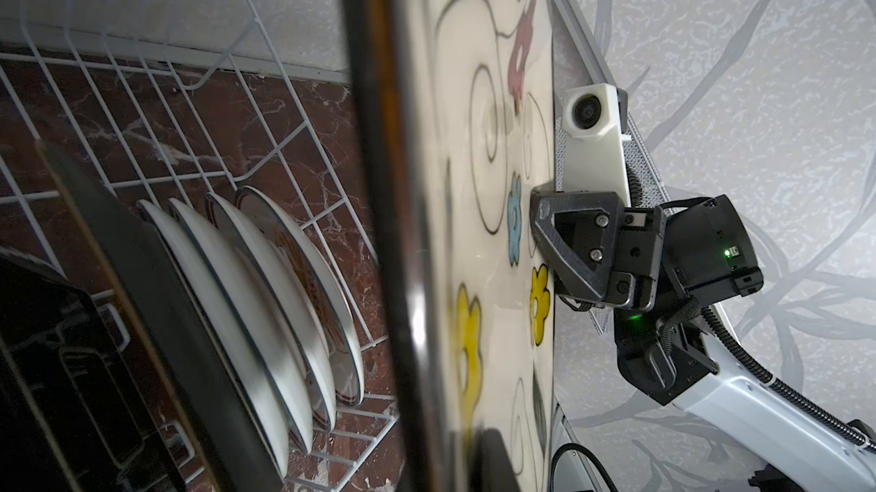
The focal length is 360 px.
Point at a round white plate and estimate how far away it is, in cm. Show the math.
Position in the image: (273, 272)
Edge pixels: (228, 201), (335, 405)
Size in the image = √((335 − 228)² + (405 − 201)²) = 230 px
Real size ≈ 14.5 cm
Distance from the camera = focal length × real size / size in the image = 360 × 14.5 / 230 = 22.7 cm
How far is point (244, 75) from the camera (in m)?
0.488
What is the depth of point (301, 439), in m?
0.229
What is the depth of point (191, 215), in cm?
21.4
